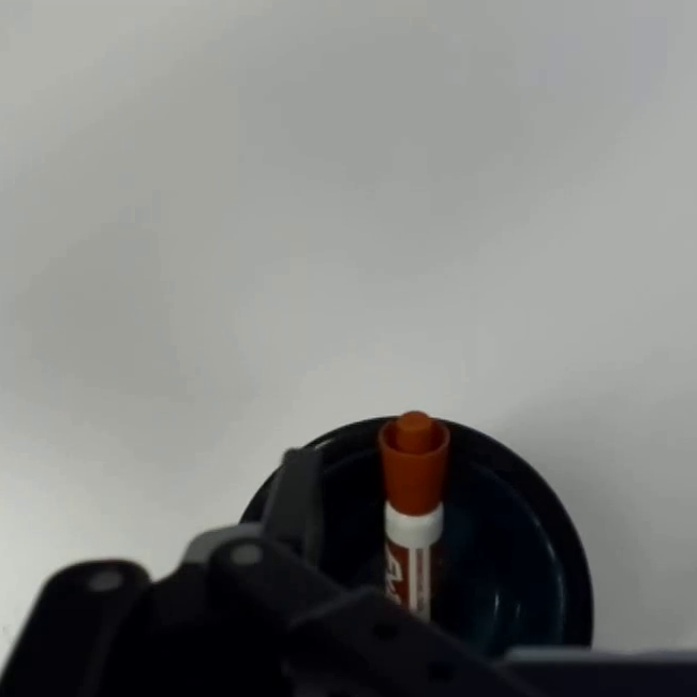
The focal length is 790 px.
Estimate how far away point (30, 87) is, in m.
0.345
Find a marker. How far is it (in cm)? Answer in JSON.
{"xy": [415, 438], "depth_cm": 20.9}
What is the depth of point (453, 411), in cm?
32.3
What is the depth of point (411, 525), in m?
0.220
